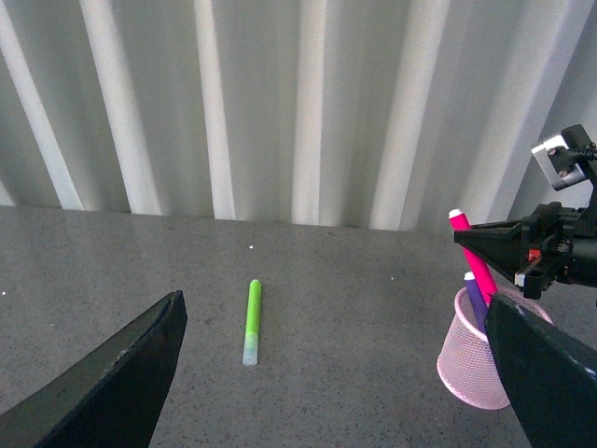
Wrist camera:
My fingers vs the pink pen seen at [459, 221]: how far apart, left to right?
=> Just about 0.136 meters right.
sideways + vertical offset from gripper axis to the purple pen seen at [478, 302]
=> To center the purple pen seen at [478, 302] on the tool axis, the gripper moves 0.173 meters right and 0.182 meters down.
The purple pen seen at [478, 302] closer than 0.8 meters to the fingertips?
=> Yes.
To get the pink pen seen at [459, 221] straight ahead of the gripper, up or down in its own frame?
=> In the tool frame, pointing straight at the pink pen seen at [459, 221] requires the gripper to move down.
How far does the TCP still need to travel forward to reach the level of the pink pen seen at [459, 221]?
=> The pink pen seen at [459, 221] is 0.214 meters ahead.
